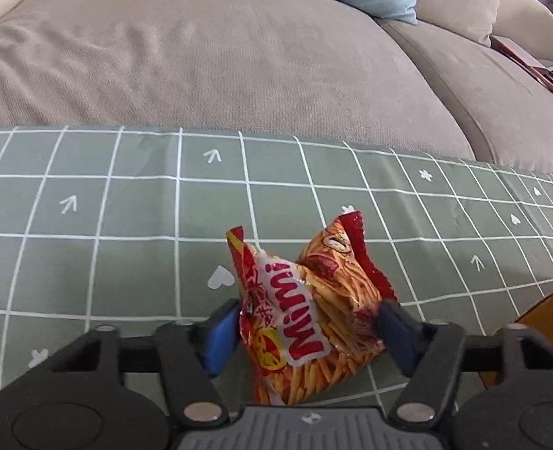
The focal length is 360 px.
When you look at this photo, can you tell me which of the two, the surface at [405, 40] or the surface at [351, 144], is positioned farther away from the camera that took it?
surface at [405, 40]

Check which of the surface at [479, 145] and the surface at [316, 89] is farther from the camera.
surface at [479, 145]

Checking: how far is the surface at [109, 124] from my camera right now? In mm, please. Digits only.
255

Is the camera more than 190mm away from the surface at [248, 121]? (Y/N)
Y

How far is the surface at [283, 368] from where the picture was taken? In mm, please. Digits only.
141

